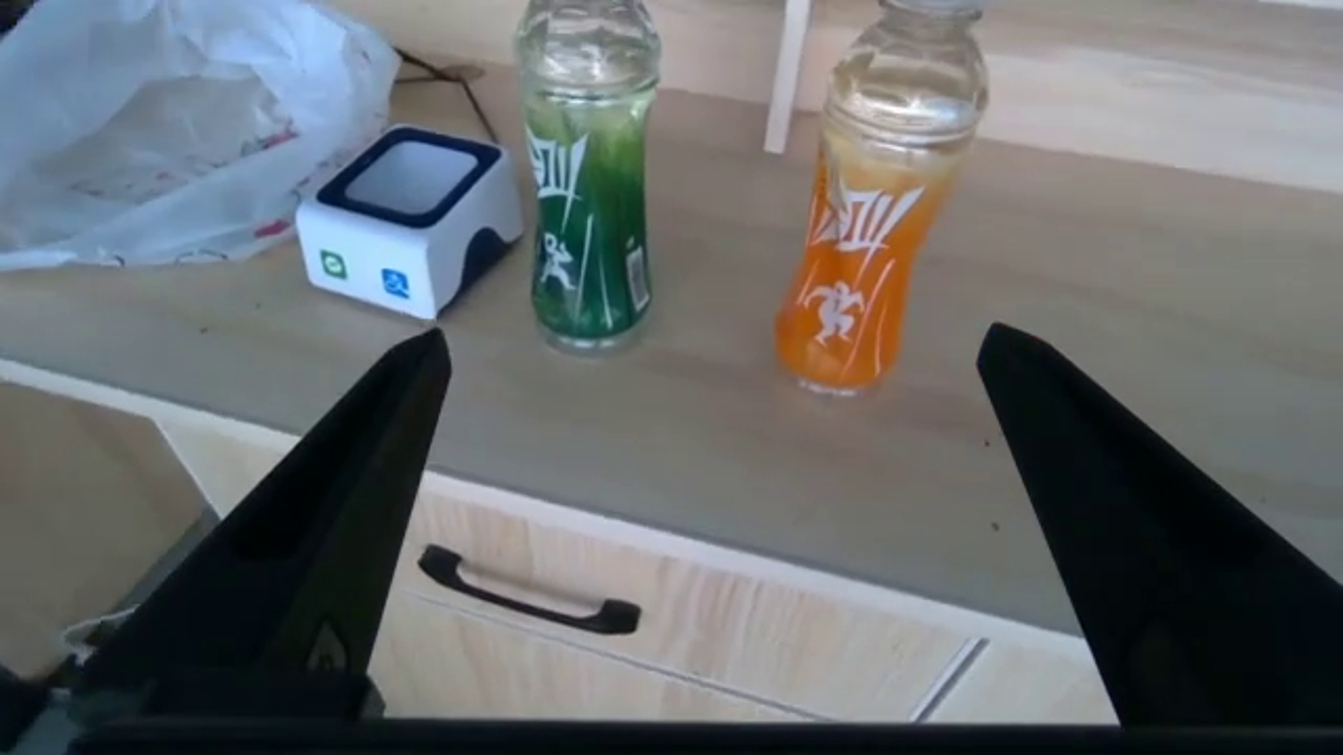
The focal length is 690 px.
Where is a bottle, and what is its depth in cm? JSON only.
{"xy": [907, 101], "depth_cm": 27.5}
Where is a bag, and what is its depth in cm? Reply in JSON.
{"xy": [194, 105], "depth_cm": 61.3}
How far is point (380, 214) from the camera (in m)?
0.408
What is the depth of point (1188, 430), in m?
0.395
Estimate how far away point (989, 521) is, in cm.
34.5
